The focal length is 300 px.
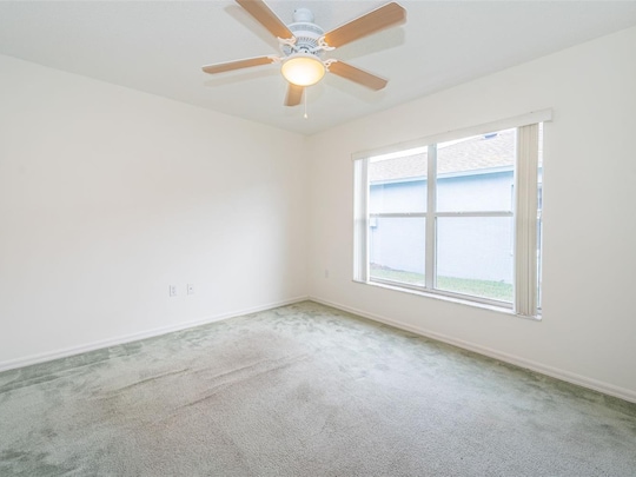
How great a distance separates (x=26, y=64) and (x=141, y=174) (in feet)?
3.91

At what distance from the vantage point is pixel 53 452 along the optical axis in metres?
1.53

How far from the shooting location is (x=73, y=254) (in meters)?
2.68

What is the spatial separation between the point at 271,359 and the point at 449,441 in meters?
1.50

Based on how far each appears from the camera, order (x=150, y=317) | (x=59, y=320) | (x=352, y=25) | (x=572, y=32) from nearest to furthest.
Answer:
(x=352, y=25)
(x=572, y=32)
(x=59, y=320)
(x=150, y=317)

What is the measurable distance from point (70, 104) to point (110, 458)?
286 centimetres

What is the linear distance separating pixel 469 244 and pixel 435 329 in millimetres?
949

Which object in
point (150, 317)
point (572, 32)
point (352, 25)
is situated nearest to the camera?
point (352, 25)

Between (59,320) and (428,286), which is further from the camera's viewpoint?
(428,286)

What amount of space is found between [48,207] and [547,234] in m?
4.23

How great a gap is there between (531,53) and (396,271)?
242 cm

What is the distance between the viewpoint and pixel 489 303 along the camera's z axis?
2.97 m

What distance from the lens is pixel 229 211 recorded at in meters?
3.77

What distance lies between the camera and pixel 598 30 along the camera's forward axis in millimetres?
2169

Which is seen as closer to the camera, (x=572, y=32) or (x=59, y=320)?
(x=572, y=32)

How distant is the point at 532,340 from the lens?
2589mm

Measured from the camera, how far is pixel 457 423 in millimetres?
1871

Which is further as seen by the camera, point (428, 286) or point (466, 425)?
point (428, 286)

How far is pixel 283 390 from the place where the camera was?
7.18 feet

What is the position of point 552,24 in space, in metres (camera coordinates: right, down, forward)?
(1.59, -1.45, 2.10)

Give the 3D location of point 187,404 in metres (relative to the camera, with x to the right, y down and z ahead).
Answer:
(-0.88, 1.12, 1.99)

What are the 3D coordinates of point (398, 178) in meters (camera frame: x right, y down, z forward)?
(0.97, -0.73, 3.70)

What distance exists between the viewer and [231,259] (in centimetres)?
382
